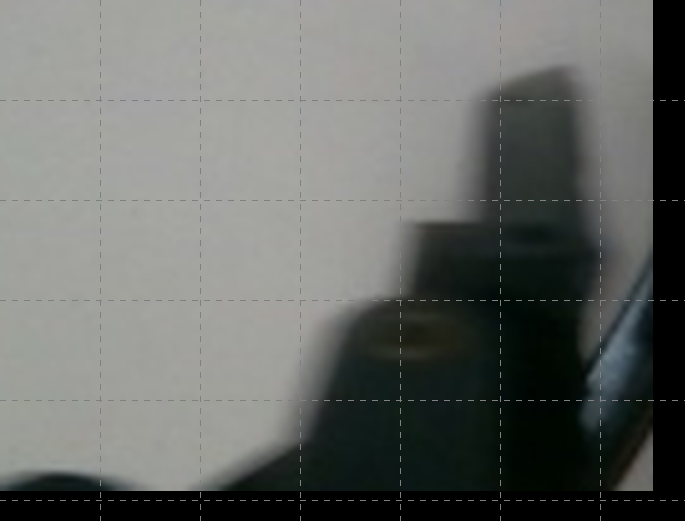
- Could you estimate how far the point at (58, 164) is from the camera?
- 15.7 cm, roughly.
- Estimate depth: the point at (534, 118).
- I'd say 9.4 cm.
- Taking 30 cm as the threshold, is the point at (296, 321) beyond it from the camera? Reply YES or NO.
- NO
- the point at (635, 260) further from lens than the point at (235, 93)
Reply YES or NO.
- NO
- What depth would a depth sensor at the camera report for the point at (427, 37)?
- About 13.9 cm from the camera.
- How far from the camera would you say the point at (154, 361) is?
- 14.6 cm, roughly.
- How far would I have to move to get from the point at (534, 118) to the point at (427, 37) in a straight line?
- Best guess: 4.8 cm.
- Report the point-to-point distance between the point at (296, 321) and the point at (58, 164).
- About 4.2 cm, straight-line.
